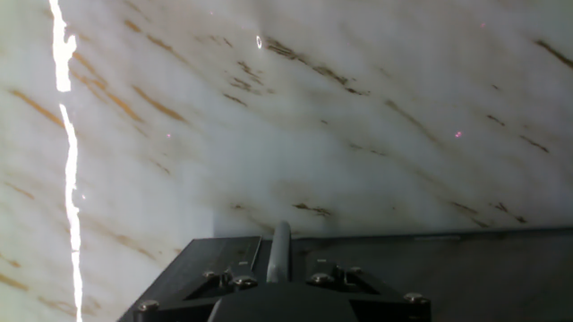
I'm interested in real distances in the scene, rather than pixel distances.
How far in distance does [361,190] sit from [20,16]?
434 millimetres

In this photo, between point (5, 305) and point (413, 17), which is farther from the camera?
point (5, 305)

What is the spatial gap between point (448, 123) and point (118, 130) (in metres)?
0.38

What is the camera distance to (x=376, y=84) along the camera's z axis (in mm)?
457

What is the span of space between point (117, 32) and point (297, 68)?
206mm

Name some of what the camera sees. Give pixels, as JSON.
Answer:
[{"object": "handle bar", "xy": [279, 255]}, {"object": "dark door", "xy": [466, 277]}]

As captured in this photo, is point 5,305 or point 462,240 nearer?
point 462,240

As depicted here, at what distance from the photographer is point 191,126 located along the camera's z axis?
1.522ft

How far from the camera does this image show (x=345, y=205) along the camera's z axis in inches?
18.47

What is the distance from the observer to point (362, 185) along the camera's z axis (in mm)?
467

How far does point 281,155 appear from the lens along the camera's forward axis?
18.32 inches

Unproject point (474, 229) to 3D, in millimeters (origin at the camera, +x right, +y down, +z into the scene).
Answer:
(213, 83, 470)

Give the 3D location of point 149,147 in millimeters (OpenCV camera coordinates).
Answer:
(-160, -12, 466)

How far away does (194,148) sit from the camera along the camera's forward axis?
466 millimetres

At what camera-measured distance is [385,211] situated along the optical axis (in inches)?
18.47

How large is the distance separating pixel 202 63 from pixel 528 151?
383mm

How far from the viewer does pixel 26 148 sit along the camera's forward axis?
0.47 metres
